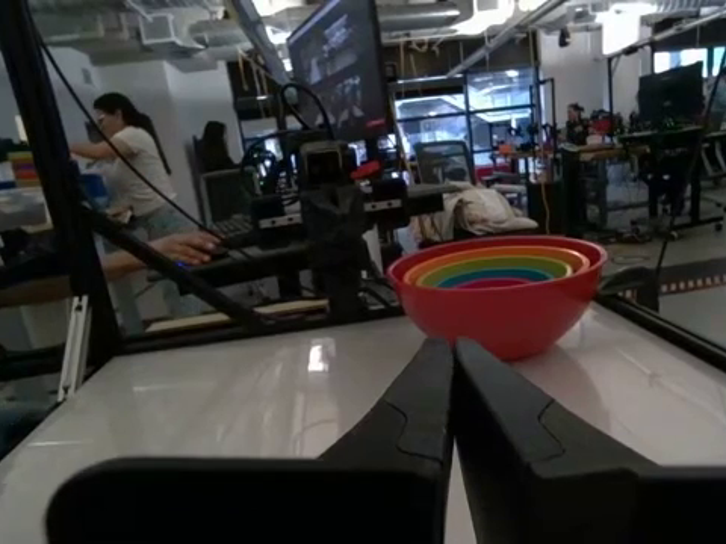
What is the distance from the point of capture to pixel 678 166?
148.59 inches

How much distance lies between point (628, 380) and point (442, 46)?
213.22 inches

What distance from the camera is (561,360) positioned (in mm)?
537

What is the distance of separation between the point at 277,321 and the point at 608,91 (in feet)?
17.874

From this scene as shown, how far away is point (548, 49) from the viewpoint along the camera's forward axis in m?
5.122

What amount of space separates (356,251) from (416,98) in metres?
4.760

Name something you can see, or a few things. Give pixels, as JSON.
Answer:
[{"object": "person", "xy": [132, 159]}]

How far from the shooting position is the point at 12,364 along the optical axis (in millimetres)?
765

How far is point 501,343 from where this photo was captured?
512 millimetres

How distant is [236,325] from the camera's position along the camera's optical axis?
31.10 inches

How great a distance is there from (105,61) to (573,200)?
430.0cm

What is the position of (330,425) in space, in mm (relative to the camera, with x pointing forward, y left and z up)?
(482, 31, -150)

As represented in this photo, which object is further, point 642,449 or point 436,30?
point 436,30

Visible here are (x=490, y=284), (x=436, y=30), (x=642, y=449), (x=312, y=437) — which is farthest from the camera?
(x=436, y=30)

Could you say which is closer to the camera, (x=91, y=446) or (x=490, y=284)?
(x=91, y=446)

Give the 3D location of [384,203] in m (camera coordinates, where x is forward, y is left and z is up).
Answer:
(0.617, -0.029, 0.086)

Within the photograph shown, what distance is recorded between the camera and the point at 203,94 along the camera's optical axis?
5.086m

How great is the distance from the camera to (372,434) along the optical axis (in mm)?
64
